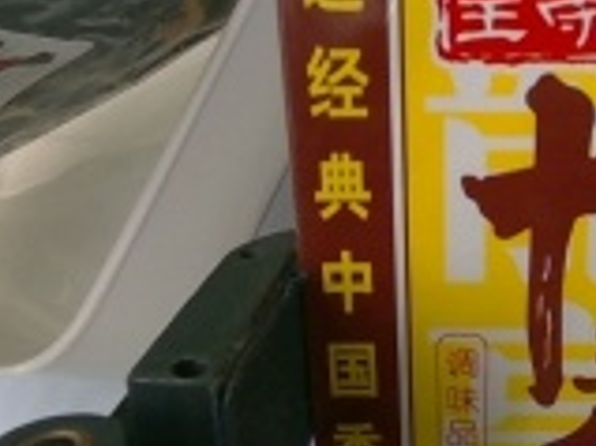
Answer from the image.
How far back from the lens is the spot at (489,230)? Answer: 83 mm
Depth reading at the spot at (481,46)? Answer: 78 mm
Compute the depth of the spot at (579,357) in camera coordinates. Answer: 84 mm
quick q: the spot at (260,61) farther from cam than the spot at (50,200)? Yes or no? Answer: no
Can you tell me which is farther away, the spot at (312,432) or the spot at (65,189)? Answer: the spot at (65,189)
